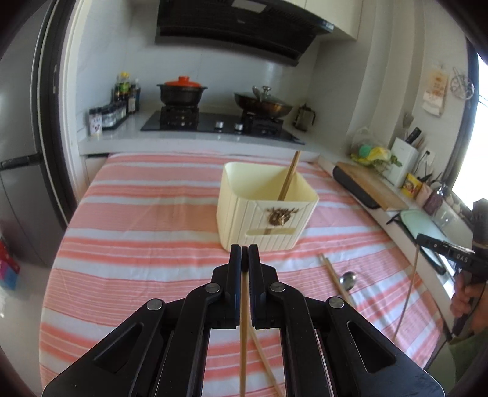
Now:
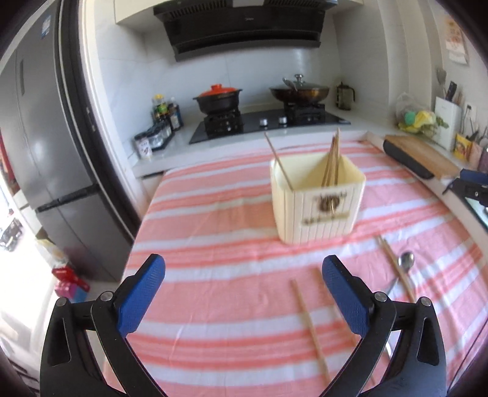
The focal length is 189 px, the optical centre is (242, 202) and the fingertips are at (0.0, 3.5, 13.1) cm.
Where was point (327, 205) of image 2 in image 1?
[277, 219]
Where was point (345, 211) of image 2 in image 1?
[293, 227]
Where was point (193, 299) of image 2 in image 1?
[127, 299]
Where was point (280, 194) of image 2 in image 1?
[232, 200]
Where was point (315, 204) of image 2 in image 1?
[265, 215]
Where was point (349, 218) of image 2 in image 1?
[294, 234]
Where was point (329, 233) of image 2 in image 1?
[273, 245]
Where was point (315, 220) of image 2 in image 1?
[262, 231]
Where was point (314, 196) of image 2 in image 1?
[267, 208]
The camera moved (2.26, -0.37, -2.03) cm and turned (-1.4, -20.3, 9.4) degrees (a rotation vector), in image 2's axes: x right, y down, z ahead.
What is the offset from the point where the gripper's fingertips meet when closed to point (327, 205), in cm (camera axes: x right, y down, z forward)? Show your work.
In image 1: (277, 219)
Lens distortion: too large to triangulate
Estimated depth ≈ 28.4 cm
Right of the camera ≈ 13.8 cm
Down from the camera ≈ 0.6 cm
Offset = (right, down, depth) - fingertips = (13.8, 0.6, 28.4) - (0.0, 3.5, 13.1) = (13.8, -2.9, 15.3) cm
If I closed now, would that point be between the fingertips? no
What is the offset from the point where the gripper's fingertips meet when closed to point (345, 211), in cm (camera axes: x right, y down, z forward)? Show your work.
In image 1: (293, 227)
Lens distortion: too large to triangulate
Estimated depth ≈ 29.6 cm
Right of the camera ≈ 18.1 cm
Down from the camera ≈ 1.7 cm
Offset = (right, down, depth) - fingertips = (18.1, 1.7, 29.6) - (0.0, 3.5, 13.1) = (18.1, -1.8, 16.5) cm
If I closed now, would that point be between the fingertips? no
